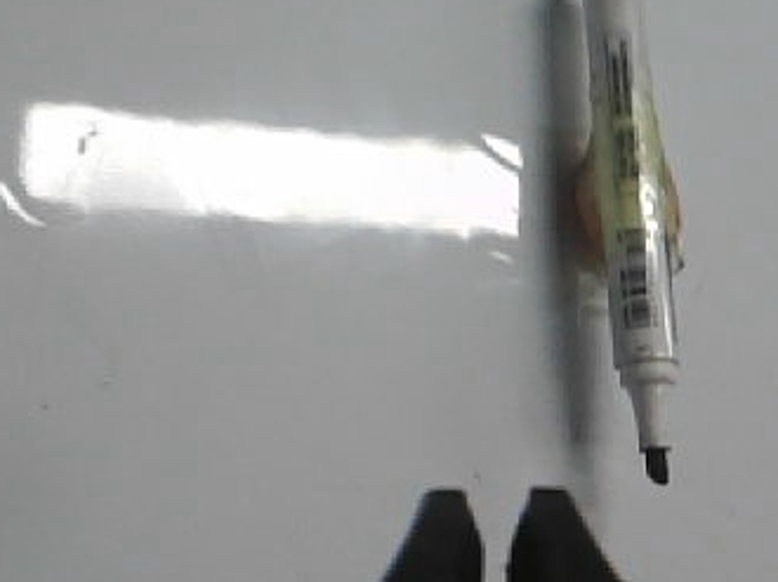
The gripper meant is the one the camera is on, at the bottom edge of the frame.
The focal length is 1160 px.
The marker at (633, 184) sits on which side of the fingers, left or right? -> right
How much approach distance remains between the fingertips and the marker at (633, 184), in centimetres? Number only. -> 16.1
